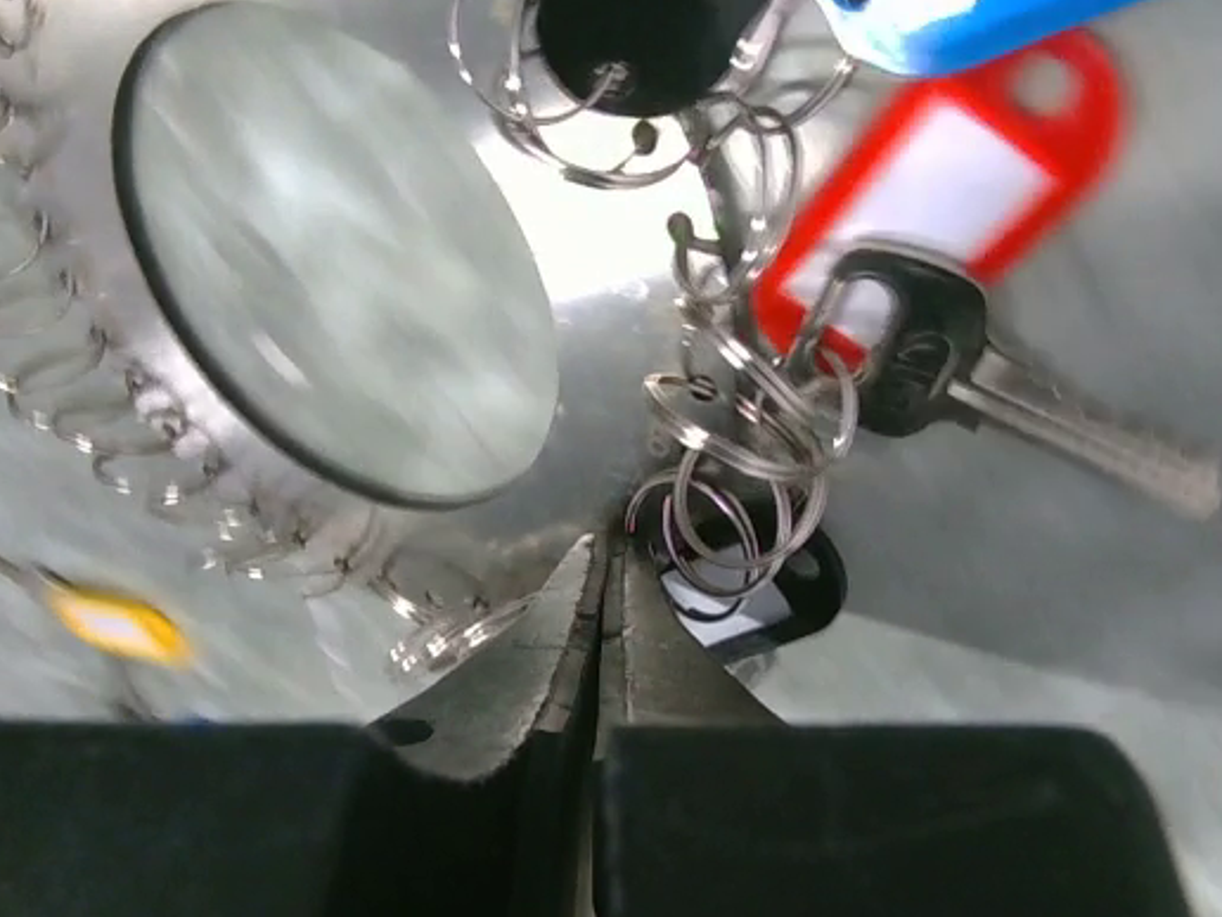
- Range to the yellow-tagged key, in m? Just the number.
= 0.259
- Please tell me how long the metal key blade at (1012, 394) is. Report lengths in m. Just the number.
= 0.032
- Estimate depth: the red tag. Report lengths in m. Just the number.
= 0.099
- Quick one: depth of the metal key blade at (1012, 394), in m? Just the number.
= 0.112
